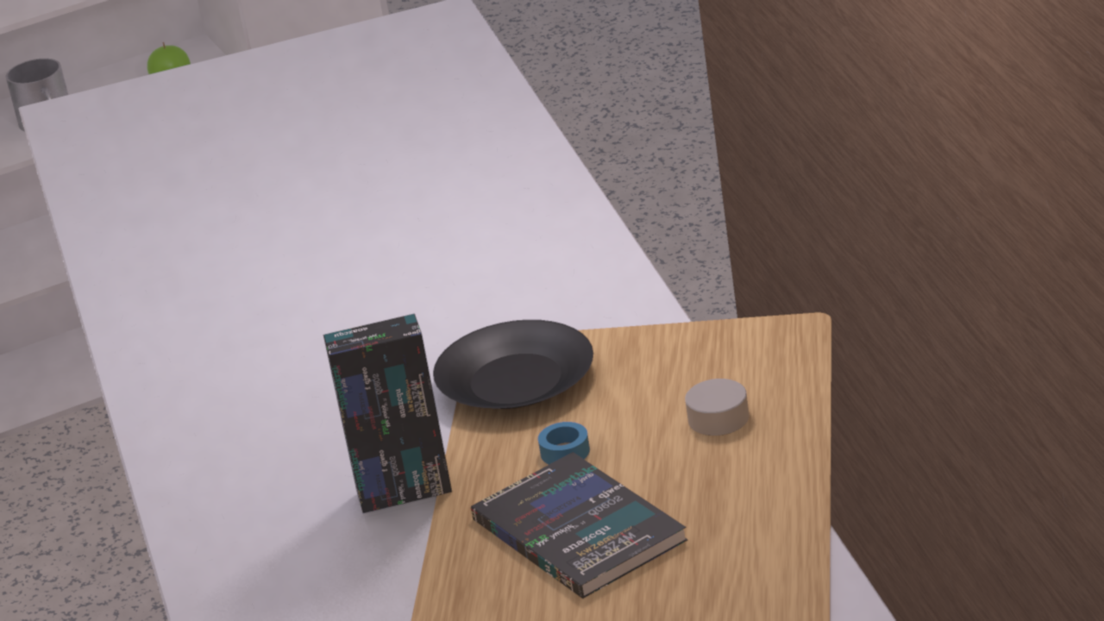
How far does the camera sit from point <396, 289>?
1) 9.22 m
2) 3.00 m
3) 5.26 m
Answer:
2) 3.00 m
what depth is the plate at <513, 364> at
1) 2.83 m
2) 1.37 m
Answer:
1) 2.83 m
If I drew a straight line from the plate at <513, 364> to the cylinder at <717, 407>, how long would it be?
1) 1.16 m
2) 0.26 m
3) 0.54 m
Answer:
2) 0.26 m
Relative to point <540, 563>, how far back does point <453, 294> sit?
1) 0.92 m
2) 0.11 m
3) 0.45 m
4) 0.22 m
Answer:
3) 0.45 m
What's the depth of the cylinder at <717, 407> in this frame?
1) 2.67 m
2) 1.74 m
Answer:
1) 2.67 m
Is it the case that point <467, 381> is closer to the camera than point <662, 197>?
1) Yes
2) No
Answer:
1) Yes
